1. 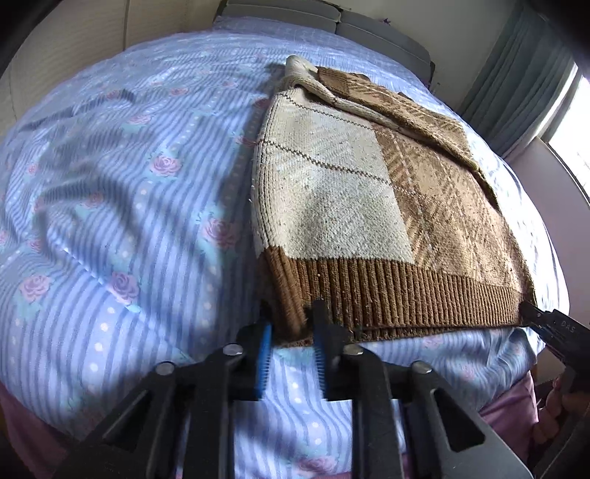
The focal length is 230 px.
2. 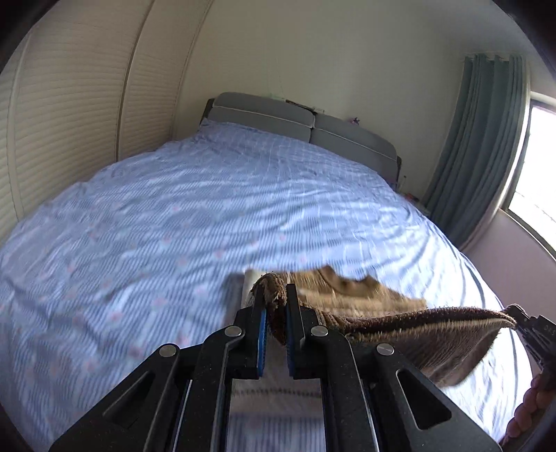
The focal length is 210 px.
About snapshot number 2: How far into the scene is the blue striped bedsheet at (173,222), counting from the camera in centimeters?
41.0 cm.
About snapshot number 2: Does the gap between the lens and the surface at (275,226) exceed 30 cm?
yes
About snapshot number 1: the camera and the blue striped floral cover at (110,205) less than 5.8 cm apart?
no
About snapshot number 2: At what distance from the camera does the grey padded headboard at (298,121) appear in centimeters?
That's 164.1 cm.
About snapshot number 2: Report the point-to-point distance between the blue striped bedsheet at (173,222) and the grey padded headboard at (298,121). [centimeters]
About 161.1 cm.
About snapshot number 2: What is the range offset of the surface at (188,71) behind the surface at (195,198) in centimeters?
104.2 cm behind.
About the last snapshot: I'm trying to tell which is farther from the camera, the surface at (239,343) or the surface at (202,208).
That's the surface at (202,208).
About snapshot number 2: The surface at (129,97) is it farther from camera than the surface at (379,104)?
no
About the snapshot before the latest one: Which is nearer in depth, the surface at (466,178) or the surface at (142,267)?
The surface at (142,267), I think.
